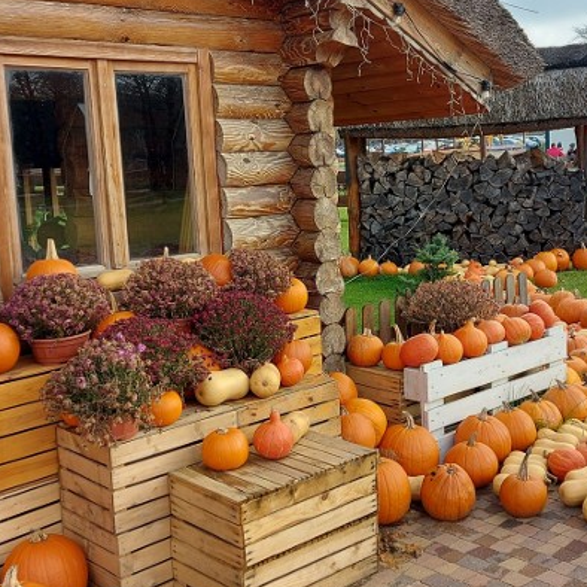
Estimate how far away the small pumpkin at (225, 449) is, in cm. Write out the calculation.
Edges: (201, 450), (250, 450)
Actual size ~ 23.4 cm
Apparent size = 250 - 201 = 49 px
Focal length ~ 770 px
Distance = focal length * actual size / apparent size = 770 * 23.4 / 49 = 367.7 cm
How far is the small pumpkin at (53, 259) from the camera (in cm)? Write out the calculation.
Edges: (25, 272), (78, 272)
Actual size ~ 28.4 cm
Apparent size = 78 - 25 = 53 px
Distance = focal length * actual size / apparent size = 770 * 28.4 / 53 = 412.6 cm
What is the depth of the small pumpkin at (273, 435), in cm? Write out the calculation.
Edges: (289, 423), (258, 456)
Actual size ~ 22.2 cm
Apparent size = sqrt((289 - 258)**2 + (456 - 423)**2) = 45 px
Distance = focal length * actual size / apparent size = 770 * 22.2 / 45 = 379.9 cm
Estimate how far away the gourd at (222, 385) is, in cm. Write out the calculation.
Edges: (195, 392), (249, 382)
Actual size ~ 28.5 cm
Apparent size = sqrt((249 - 195)**2 + (392 - 382)**2) = 55 px
Distance = focal length * actual size / apparent size = 770 * 28.5 / 55 = 399.0 cm
